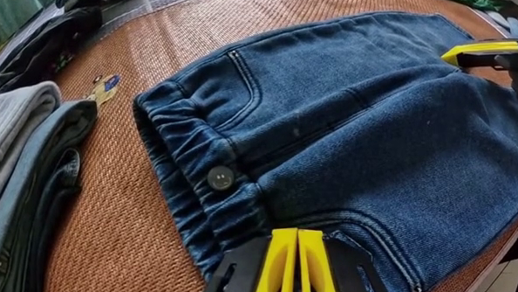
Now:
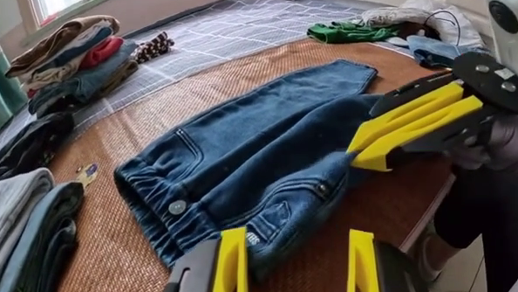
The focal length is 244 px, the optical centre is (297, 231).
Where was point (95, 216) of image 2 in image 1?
[106, 151]
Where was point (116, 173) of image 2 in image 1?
[138, 102]
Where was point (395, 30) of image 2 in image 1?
[498, 5]
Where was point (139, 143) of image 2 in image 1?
[176, 57]
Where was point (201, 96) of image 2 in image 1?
[265, 10]
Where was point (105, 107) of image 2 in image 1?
[143, 5]
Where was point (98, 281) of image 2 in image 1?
[102, 253]
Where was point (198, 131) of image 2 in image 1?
[258, 58]
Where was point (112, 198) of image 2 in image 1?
[131, 130]
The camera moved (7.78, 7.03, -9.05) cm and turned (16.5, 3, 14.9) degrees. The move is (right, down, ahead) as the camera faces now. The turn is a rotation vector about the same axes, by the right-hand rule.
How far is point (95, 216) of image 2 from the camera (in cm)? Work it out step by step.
Match in image 1: (106, 151)
Lens distortion: too large to triangulate
Estimated depth ≈ 36.4 cm
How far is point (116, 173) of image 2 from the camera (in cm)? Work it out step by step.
Match in image 1: (138, 102)
Lens distortion: too large to triangulate
Estimated depth ≈ 33.7 cm
